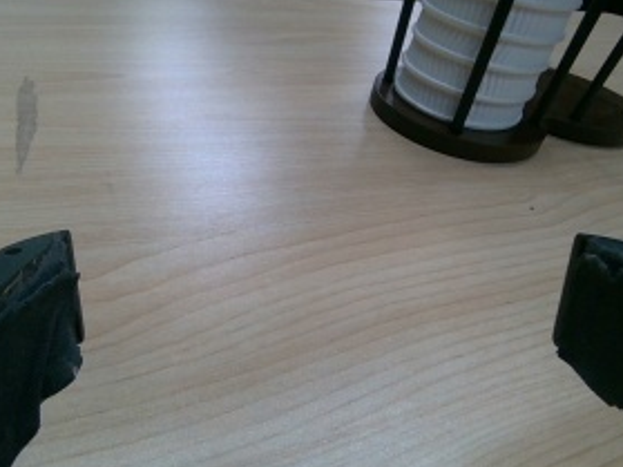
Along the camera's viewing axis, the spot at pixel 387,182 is 0.244 metres out.
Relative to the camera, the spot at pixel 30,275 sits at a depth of 0.068 metres.
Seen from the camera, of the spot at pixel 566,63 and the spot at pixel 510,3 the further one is the spot at pixel 566,63.
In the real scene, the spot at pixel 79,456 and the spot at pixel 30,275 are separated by 0.069 metres, point to point.
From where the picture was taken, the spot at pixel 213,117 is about 0.259 metres away.
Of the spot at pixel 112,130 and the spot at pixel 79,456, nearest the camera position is the spot at pixel 79,456.
